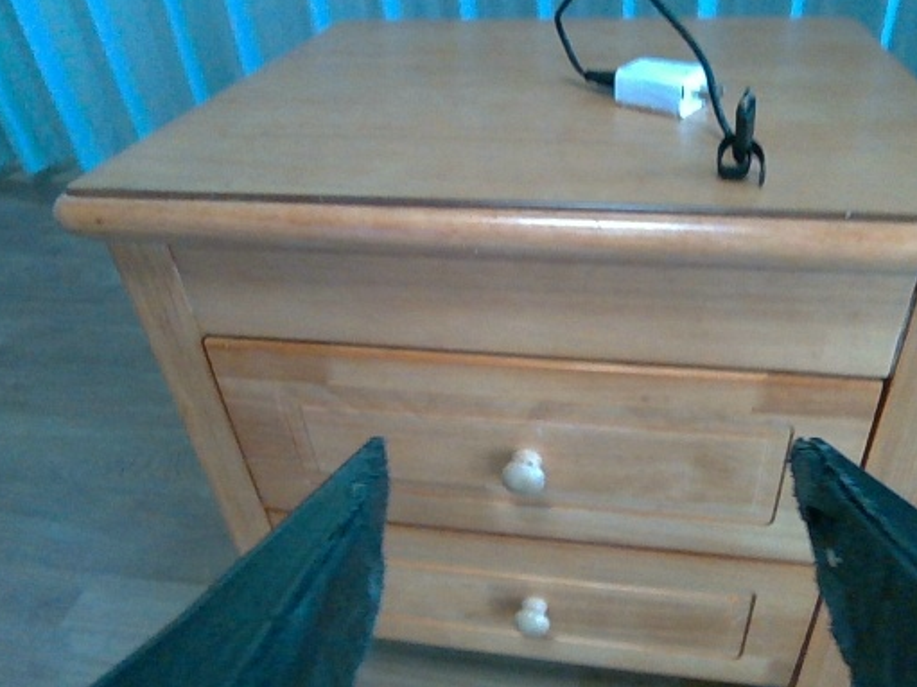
> how far do I still have to push forward to be even with the topmost drawer at (x=541, y=440)
[1] 8.1 cm
[2] 23.7 cm
[3] 4.7 cm
[4] 13.9 cm
2
> How far past the fingertips, in the pointing direction, is the small round pale knob at (x=523, y=474)?
[1] 22.1 cm
[2] 34.3 cm
[3] 9.2 cm
[4] 14.3 cm
1
> What's the vertical misalignment between the gripper heading and the small round pale knob at (x=523, y=474), seen in the wrist cam?
[1] up by 21.8 cm
[2] down by 21.8 cm
2
> lateral delta fingertips to the small round pale knob at (x=523, y=474)
Left by 0.9 cm.
